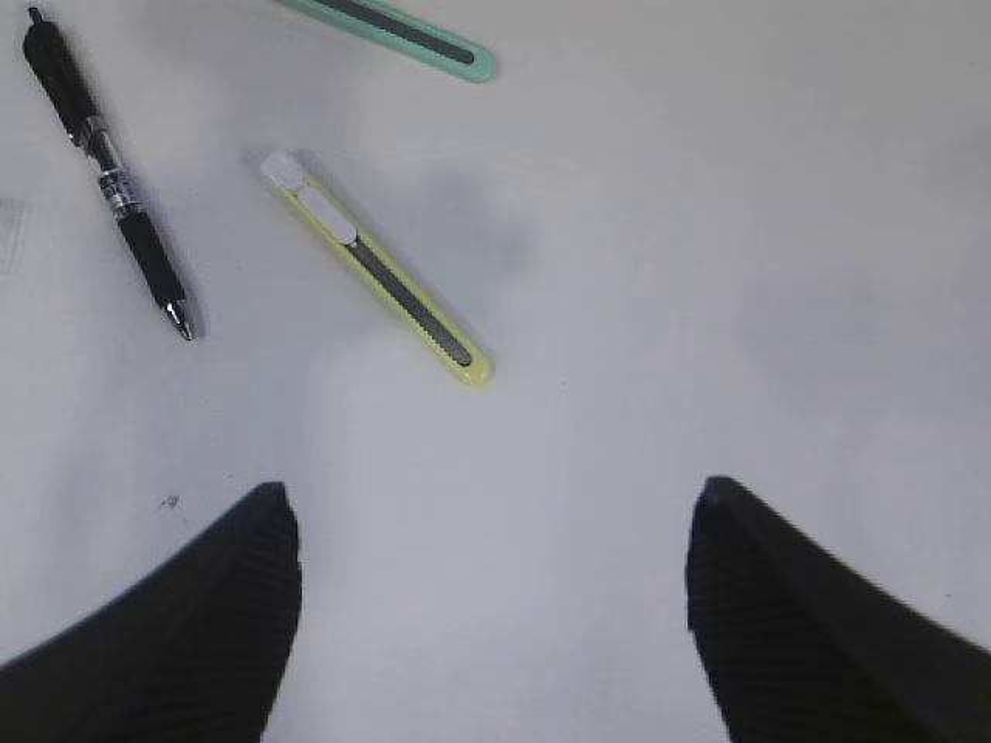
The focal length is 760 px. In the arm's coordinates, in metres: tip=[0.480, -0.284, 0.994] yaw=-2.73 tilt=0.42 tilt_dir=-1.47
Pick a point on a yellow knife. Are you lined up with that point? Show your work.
Yellow knife: at (381, 268)
Spot straight below the gripper: (418, 387)
Gap right in the image ≈ -0.015 m
Gap up in the image ≈ 0.051 m
Image right, in the arm's axes = (cos(yaw), sin(yaw)) = (cos(-2.73), sin(-2.73)) = (-0.916, -0.400)
Image up, in the arm's axes = (-sin(yaw), cos(yaw)) = (0.400, -0.916)
Move = gap right * image right + gap up * image up = -0.015 * (-0.916, -0.400) + 0.051 * (0.400, -0.916) = (0.034, -0.041) m
Goal = tip + move = (0.480, -0.284) + (0.034, -0.041) = (0.514, -0.325) m
Distance to move = sqrt(0.034^2 + (-0.041)^2) = 0.053 m
Lined up (within 0.02 m)? 0.053 >= 0.02, so no
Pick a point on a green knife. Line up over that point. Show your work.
Green knife: at (403, 36)
Spot straight below the gripper: (418, 387)
Gap right in the image ≈ -0.004 m
Gap up in the image ≈ 0.150 m
Image right, in the arm's axes = (cos(yaw), sin(yaw)) = (cos(-2.73), sin(-2.73)) = (-0.916, -0.400)
Image up, in the arm's axes = (-sin(yaw), cos(yaw)) = (0.400, -0.916)
Move = gap right * image right + gap up * image up = -0.004 * (-0.916, -0.400) + 0.150 * (0.400, -0.916) = (0.064, -0.136) m
Goal = tip + move = (0.480, -0.284) + (0.064, -0.136) = (0.544, -0.420) m
Distance to move = sqrt(0.064^2 + (-0.136)^2) = 0.150 m
Lined up before moving (within 0.02 m)? 0.150 >= 0.02, so no
